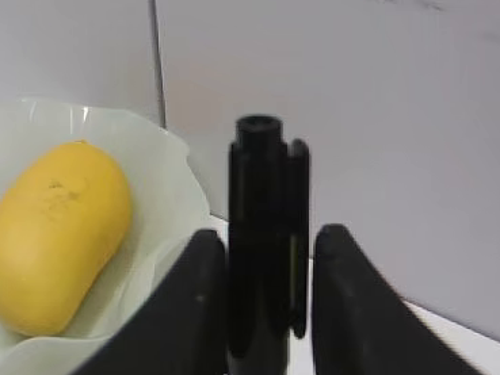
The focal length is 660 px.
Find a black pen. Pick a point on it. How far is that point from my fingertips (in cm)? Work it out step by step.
Where the fingertips would meet: at (272, 281), depth ≈ 12.1 cm
Black pen: at (268, 173), depth ≈ 10.5 cm
Ahead = object depth - fingertip depth = 10.5 - 12.1 = -1.6 cm
Right of the fingertips ≈ 0.0 cm
Down from the fingertips ≈ -2.0 cm
Total distance = √(ahead² + right² + down²) = √((-1.6)² + 0.0² + (-2.0)²) = 2.6 cm
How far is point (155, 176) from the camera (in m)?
0.397
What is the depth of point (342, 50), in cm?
30.0
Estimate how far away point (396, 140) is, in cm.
30.9
